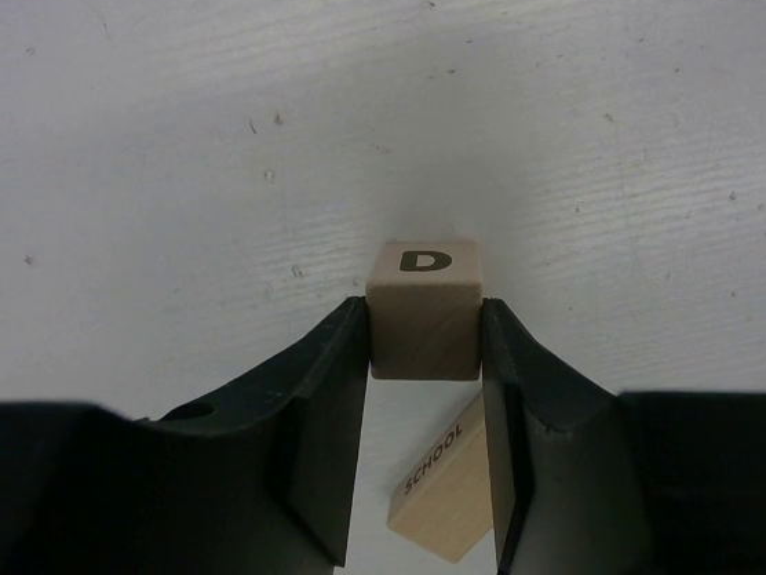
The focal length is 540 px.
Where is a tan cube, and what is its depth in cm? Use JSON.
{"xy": [423, 286], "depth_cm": 13.4}
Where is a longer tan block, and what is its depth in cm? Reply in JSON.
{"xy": [442, 506], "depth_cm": 17.8}
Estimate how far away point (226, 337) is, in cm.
17.5
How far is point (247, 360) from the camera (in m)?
0.178
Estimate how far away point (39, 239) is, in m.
0.166
